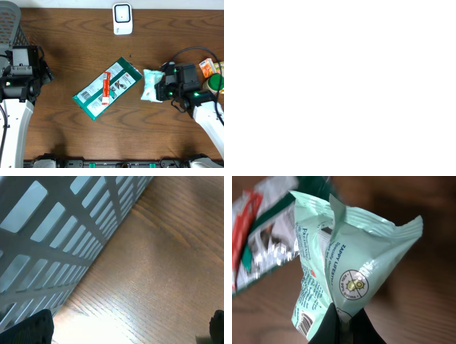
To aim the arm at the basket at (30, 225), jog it 5 centimeters left and 4 centimeters up.
